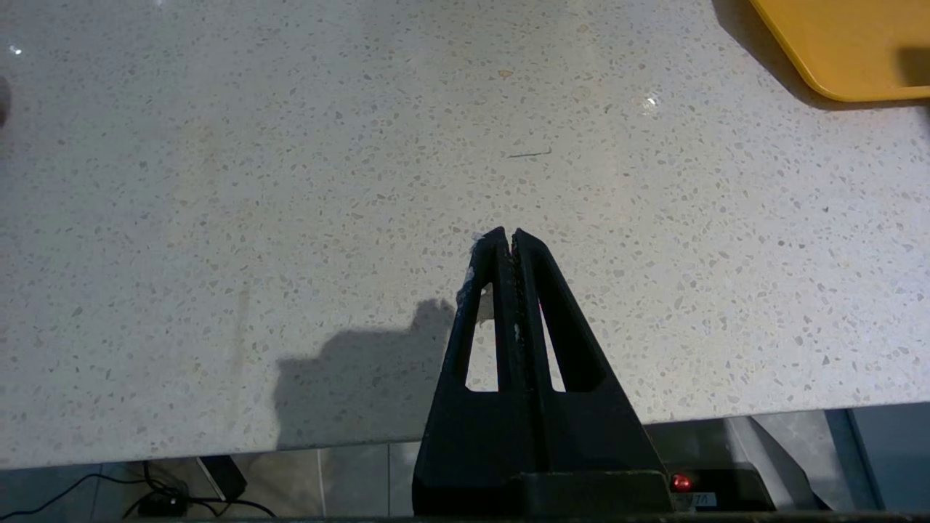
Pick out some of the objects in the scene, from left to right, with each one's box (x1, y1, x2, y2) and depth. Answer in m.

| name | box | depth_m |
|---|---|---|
| black device | [196, 455, 247, 501] | 0.951 |
| yellow plastic tray | [751, 0, 930, 102] | 0.300 |

